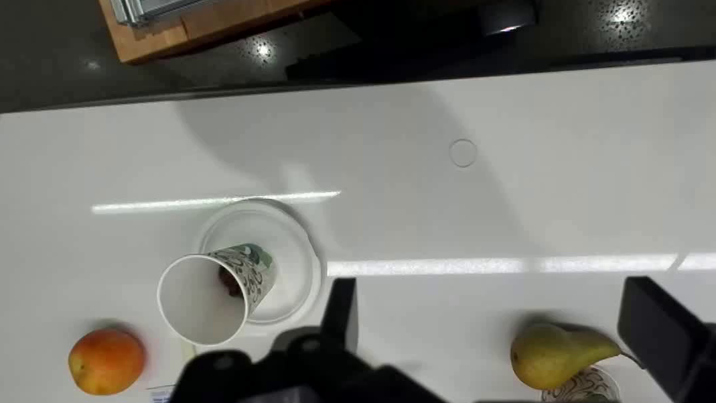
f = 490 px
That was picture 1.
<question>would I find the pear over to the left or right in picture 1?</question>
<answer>Right.</answer>
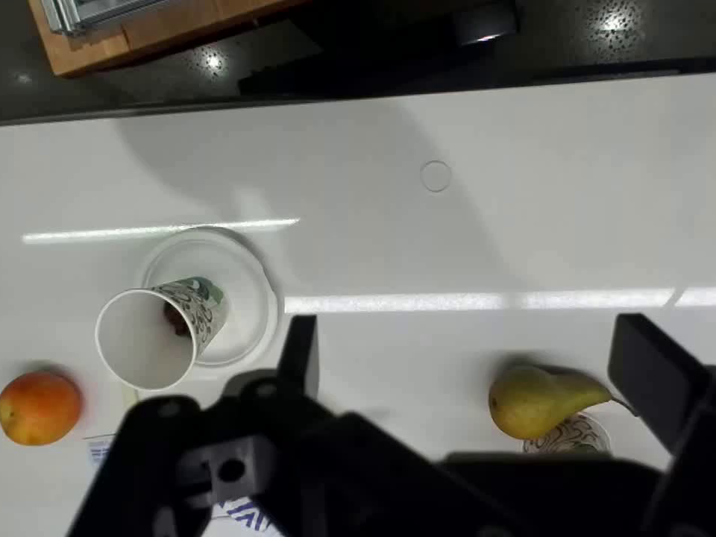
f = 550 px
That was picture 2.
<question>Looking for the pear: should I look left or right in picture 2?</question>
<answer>Right.</answer>
